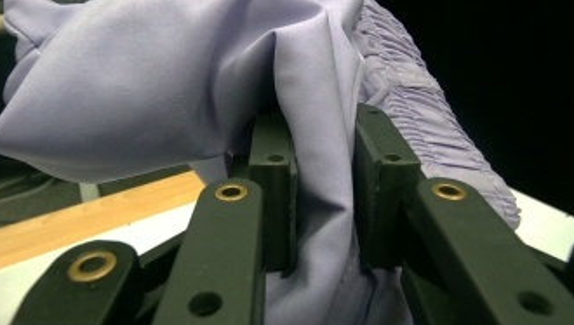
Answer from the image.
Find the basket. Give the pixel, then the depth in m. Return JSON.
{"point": null, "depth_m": null}

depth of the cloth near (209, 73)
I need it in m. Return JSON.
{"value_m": 0.099}

